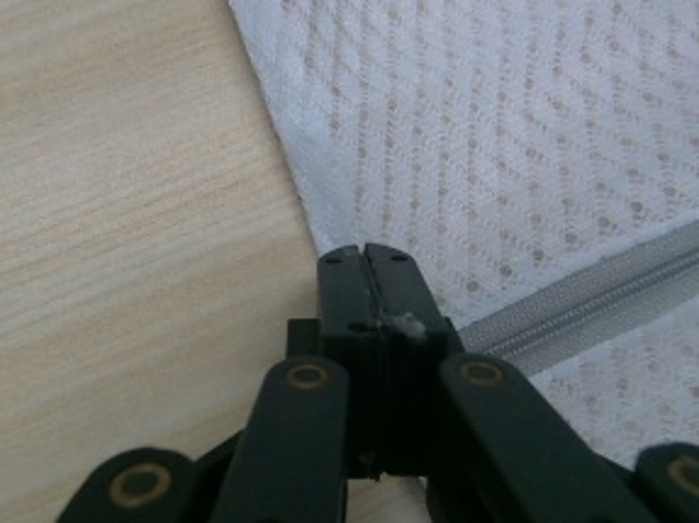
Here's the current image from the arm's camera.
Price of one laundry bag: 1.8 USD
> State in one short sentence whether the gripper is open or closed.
The gripper is closed.
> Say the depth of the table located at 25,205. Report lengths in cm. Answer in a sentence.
The table located at 25,205 sits 10.8cm from the camera.
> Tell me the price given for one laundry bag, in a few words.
1.8 USD
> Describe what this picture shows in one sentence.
A black gripper with its jaws together is over a white mesh fabric item with a grey zipper, which lies on a light wood-grain surface.
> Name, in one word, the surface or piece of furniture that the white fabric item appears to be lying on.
Table
